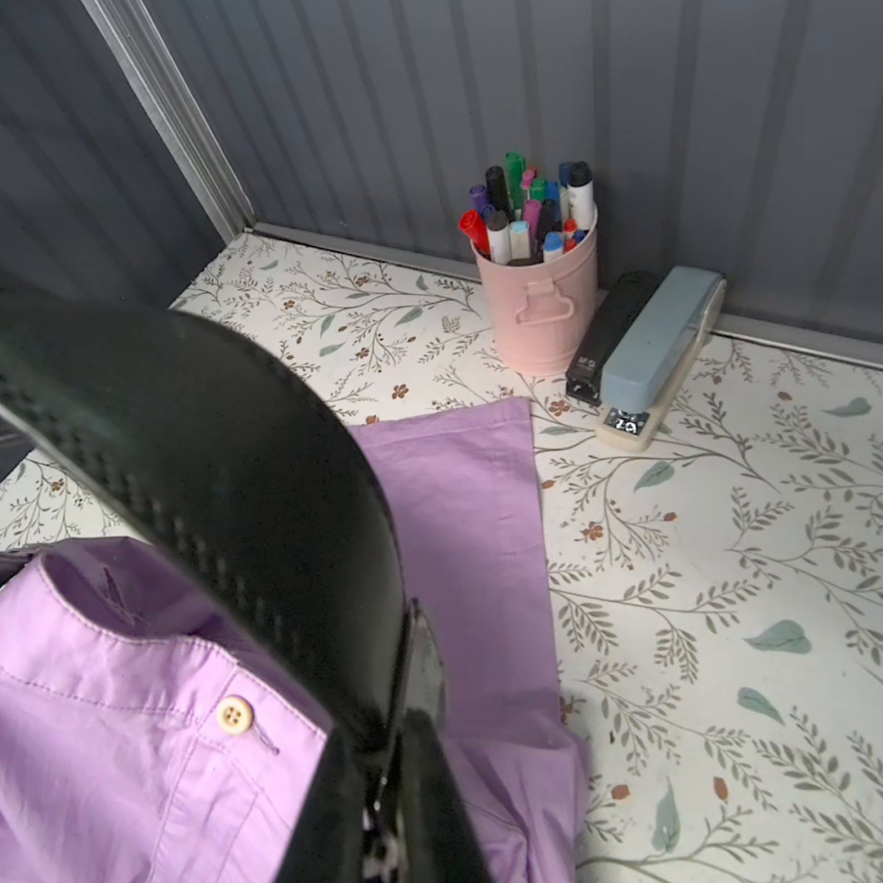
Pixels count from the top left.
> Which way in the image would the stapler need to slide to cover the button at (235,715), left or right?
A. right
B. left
B
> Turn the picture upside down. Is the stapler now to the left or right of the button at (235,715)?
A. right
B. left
B
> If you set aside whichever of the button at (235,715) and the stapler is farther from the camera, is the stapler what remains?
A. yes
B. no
B
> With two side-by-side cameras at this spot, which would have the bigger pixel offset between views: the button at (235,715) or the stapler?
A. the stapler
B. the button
B
